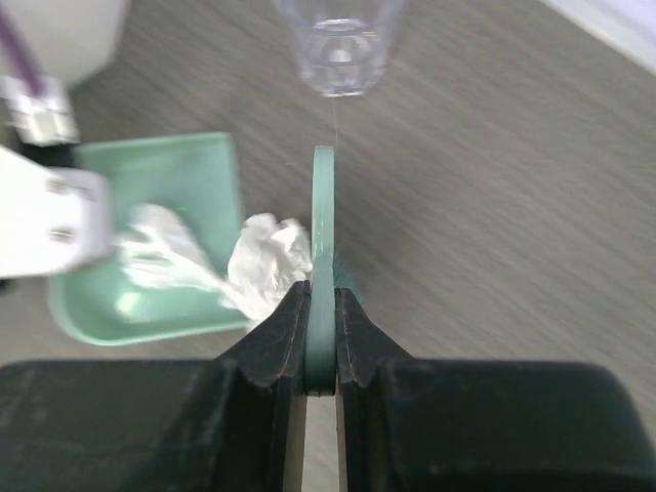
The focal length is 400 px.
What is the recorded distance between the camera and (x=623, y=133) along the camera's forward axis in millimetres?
295

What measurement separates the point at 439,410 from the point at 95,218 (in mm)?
173

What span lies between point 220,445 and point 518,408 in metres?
0.027

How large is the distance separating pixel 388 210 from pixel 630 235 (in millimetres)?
174

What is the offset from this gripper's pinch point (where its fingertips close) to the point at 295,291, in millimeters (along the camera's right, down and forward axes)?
(-8, -3, -16)

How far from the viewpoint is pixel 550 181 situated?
293mm

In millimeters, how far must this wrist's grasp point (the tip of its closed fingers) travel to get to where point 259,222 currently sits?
148

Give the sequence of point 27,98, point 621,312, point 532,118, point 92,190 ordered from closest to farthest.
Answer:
1. point 27,98
2. point 92,190
3. point 621,312
4. point 532,118

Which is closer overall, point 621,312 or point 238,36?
point 621,312

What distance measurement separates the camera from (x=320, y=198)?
0.435 ft

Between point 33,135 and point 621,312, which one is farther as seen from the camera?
point 621,312

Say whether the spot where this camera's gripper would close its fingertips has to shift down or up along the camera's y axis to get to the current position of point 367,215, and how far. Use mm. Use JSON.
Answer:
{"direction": "up", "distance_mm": 40}

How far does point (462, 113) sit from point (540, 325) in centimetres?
16.5

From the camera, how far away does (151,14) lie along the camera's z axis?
32.5 centimetres

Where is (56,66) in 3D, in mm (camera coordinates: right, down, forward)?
(-202, -133, 294)

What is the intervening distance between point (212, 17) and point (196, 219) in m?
0.167

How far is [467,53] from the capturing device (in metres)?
0.308

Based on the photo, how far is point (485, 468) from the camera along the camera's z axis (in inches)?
1.15

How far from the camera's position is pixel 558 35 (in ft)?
1.008

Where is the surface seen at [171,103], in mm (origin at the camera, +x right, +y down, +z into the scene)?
(-124, -112, 314)

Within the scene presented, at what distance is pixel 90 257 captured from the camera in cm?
16.4

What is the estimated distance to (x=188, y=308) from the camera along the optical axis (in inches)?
11.40

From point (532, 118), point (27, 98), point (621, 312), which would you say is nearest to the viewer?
point (27, 98)

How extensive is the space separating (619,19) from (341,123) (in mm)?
230

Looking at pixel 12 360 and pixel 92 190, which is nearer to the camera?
pixel 92 190

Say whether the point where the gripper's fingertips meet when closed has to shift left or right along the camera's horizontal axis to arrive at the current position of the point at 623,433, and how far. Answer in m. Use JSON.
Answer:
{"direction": "right", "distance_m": 0.026}

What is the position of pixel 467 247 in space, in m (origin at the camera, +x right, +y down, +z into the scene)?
(0.100, 0.001, 0.289)
